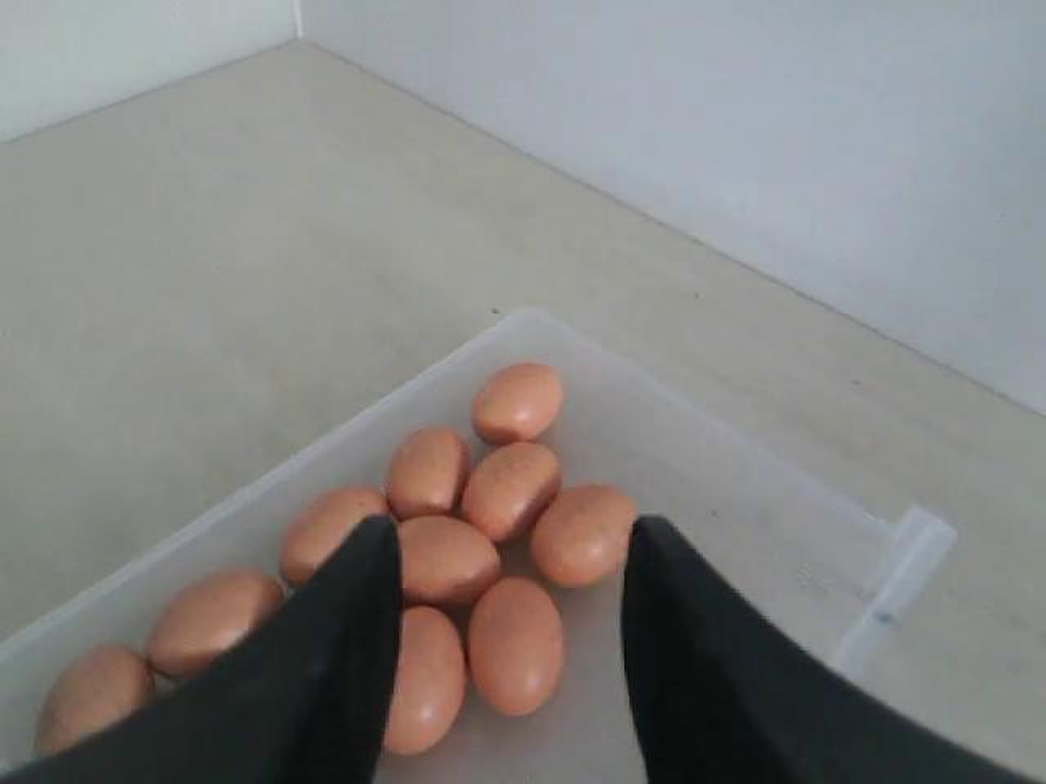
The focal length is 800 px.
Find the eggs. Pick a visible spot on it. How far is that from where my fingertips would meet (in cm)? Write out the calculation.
Where the fingertips would meet: at (516, 572), depth ≈ 12.0 cm
Eggs: at (510, 484), depth ≈ 39.3 cm
Ahead = object depth − fingertip depth = 39.3 − 12.0 = 27.3 cm
Right of the fingertips ≈ -0.4 cm
Down from the fingertips ≈ 3.0 cm
Straight-line distance = √(ahead² + right² + down²) = √(27.3² + (-0.4)² + 3.0²) = 27.5 cm
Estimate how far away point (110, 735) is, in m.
0.07
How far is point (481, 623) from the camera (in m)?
0.35
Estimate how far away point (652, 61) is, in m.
0.56
